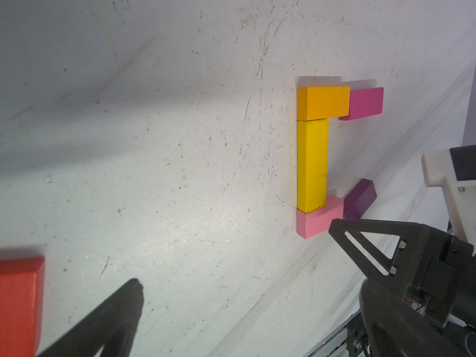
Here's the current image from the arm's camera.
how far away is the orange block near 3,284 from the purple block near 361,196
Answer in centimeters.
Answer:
~32.0 cm
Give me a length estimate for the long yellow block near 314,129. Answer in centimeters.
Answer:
~8.9 cm
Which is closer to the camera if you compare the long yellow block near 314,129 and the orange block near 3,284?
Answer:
the orange block
